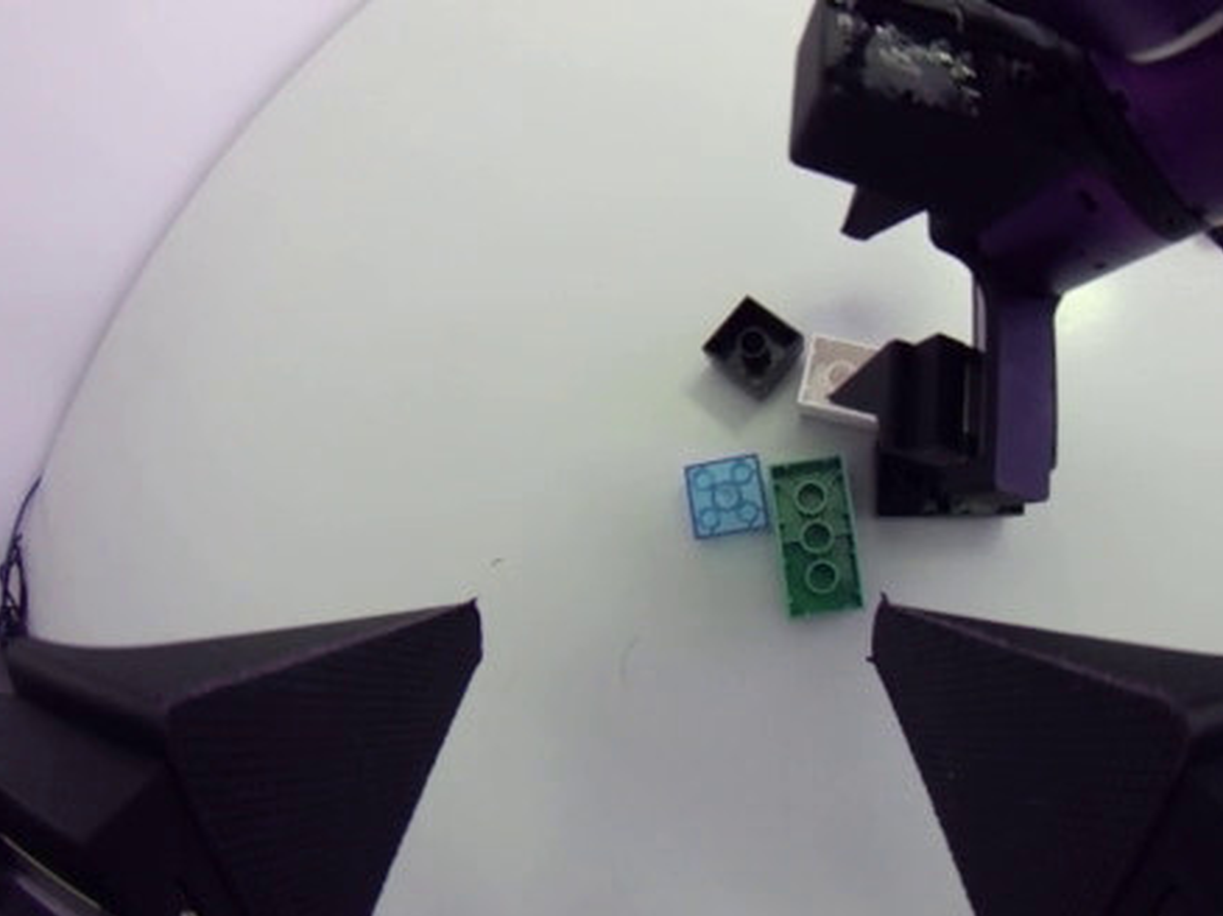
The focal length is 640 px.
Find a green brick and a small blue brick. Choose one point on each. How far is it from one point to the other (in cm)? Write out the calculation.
Green brick: at (816, 520), depth ≈ 24.6 cm
Small blue brick: at (730, 504), depth ≈ 25.9 cm
Difference in the image plane ≈ 3.4 cm
Depth difference = 25.9 - 24.6 = 1.3 cm
Distance = √(difference in the image plane² + depth difference²) = √(3.4² + 1.3²) = 3.6 cm
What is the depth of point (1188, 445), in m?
0.231
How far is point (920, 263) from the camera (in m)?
0.277
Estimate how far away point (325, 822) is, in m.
0.059
